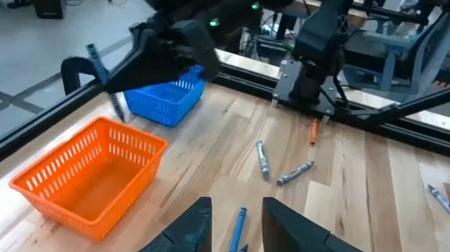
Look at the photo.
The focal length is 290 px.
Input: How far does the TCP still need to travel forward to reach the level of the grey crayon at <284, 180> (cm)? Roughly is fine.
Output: 31 cm.
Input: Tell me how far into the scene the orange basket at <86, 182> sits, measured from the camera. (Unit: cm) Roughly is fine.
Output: 39 cm.
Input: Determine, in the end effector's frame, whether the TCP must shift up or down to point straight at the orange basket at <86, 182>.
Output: Down.
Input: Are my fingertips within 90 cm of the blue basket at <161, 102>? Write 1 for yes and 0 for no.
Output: 1
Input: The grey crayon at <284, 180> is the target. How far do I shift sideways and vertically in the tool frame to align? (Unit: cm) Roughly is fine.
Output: 10 cm to the right; 12 cm down.
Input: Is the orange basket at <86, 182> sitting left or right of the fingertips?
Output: Left.
